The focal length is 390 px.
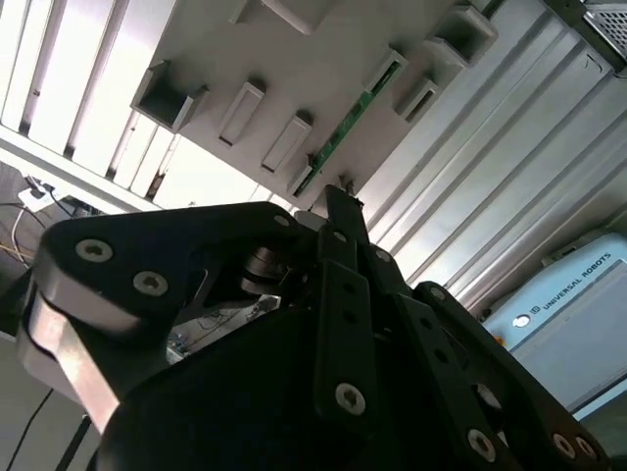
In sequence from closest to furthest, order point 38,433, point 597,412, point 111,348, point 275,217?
point 111,348, point 275,217, point 597,412, point 38,433

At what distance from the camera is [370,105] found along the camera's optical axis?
324mm

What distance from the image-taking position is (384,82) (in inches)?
11.52

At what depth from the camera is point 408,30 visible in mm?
296

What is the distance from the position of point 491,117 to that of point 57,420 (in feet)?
5.71

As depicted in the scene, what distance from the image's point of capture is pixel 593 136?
1.122 ft

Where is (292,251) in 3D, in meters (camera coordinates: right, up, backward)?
(-0.006, -0.006, -0.116)

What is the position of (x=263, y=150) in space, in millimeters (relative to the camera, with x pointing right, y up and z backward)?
(-43, 72, -343)

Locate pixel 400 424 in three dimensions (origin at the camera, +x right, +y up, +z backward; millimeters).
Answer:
(17, -38, -76)

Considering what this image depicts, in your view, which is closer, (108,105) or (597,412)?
(108,105)

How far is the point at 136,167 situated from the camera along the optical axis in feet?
1.19

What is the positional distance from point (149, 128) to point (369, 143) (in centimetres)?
19.5

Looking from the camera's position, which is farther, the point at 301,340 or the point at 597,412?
the point at 597,412

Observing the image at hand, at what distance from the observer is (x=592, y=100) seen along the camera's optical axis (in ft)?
1.07

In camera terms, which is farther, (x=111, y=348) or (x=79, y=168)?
(x=79, y=168)

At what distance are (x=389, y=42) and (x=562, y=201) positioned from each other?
23.0 centimetres

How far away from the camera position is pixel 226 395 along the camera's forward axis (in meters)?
0.07

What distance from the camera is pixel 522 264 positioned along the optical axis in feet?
1.35

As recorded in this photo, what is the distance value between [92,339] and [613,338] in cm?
52.3

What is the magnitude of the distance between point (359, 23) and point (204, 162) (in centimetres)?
17.7

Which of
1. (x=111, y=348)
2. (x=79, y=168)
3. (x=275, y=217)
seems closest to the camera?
(x=111, y=348)

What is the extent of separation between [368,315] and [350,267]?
2.3cm

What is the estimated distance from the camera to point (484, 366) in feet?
0.34
